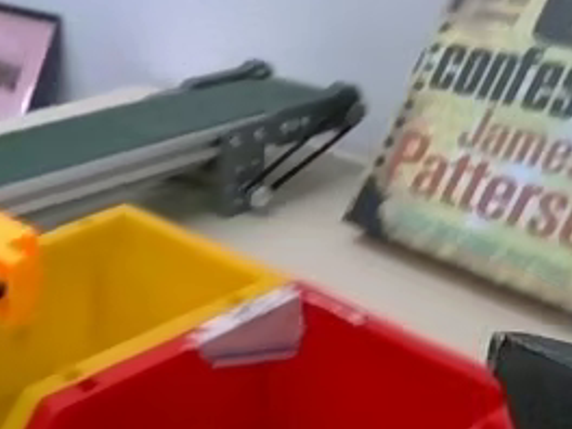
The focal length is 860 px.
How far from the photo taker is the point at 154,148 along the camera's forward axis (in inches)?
23.03

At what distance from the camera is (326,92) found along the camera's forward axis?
0.694 meters

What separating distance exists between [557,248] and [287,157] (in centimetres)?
21.8

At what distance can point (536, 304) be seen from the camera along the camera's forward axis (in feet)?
1.826

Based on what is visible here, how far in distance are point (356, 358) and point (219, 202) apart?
0.307 meters

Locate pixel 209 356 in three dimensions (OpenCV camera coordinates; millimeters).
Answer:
(-30, 56, 333)

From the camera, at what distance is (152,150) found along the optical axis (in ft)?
1.915

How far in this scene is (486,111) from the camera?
1.923 ft

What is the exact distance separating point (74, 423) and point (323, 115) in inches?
17.30

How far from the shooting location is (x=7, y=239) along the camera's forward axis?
1.090 ft

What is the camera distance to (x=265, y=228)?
0.636m

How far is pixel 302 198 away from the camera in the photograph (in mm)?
689

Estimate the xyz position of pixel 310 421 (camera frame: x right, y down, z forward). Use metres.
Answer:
(0.010, 0.089, 0.372)

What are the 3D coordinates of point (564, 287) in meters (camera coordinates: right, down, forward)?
(0.156, 0.043, 0.525)

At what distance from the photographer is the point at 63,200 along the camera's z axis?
1.755 ft
